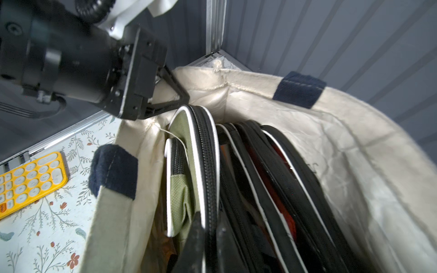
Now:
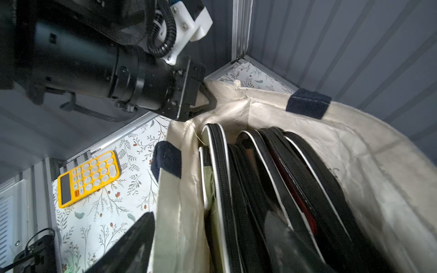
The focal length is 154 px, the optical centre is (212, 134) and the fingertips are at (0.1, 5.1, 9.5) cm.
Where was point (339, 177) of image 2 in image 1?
[319, 173]
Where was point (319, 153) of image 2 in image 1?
[299, 148]
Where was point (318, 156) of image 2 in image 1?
[297, 151]
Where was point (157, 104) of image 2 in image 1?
[96, 94]
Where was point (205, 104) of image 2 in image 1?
[173, 100]
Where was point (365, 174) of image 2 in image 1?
[352, 169]
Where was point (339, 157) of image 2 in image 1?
[321, 152]
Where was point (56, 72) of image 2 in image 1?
out of view
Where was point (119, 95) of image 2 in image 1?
[15, 73]
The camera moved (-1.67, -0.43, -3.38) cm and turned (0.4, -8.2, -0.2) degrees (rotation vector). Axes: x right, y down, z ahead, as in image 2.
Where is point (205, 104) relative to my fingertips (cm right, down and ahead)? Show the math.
In image 1: (173, 100)
Lens distortion: small
Corrected for the turn = (173, 100) rotated by (-0.4, 8.2, 0.2) degrees = (196, 102)
Shift in x = 196 - 205 = -9 px, too small to triangulate
Depth ≈ 23.6 cm
Right of the camera ≈ -1.1 cm
Down from the camera ≈ -4.2 cm
Offset = (right, down, depth) - fingertips = (-1.1, -4.2, 23.6) - (0.1, 5.1, 9.5) = (-1.2, -9.3, 14.1) cm
Between the fingers? no
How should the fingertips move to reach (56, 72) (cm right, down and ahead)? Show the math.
In image 1: out of view, so can't triangulate
Depth ≈ 10.4 cm
Right of the camera ≈ -10.6 cm
Down from the camera ≈ -3.9 cm
Offset = (right, down, depth) - fingertips = (-10.6, -3.9, 10.4) - (0.1, 5.1, 9.5) = (-10.7, -9.0, 0.9) cm
Between the fingers? no
